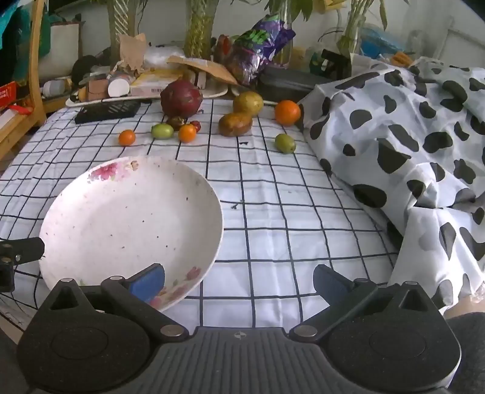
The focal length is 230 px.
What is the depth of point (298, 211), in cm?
27.5
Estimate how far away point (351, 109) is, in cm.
34.7
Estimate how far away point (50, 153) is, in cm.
29.9
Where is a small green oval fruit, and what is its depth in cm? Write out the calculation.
Location: (285, 144)
Edges: (275, 137), (295, 149)
Apparent span = √((295 - 275)² + (149 - 137)²) = 23 px
Physical span ≈ 3.8 cm
Depth = focal length × physical span / apparent span = 230 × 3.8 / 23 = 38.0 cm
